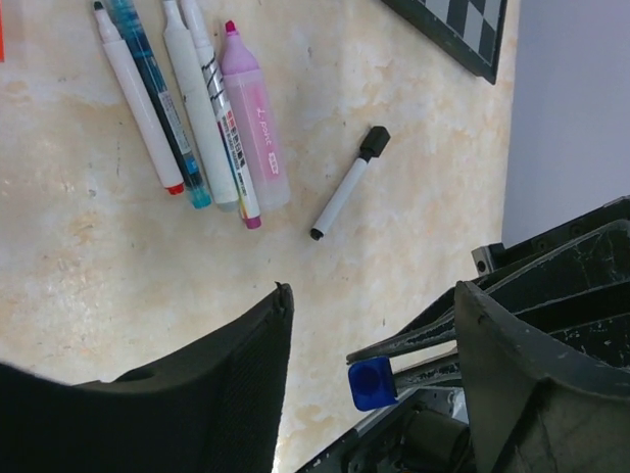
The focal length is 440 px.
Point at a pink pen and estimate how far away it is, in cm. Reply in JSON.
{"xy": [244, 79], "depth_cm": 23.2}
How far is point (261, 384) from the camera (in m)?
0.102
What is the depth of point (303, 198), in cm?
30.1
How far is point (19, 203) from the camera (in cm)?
17.3
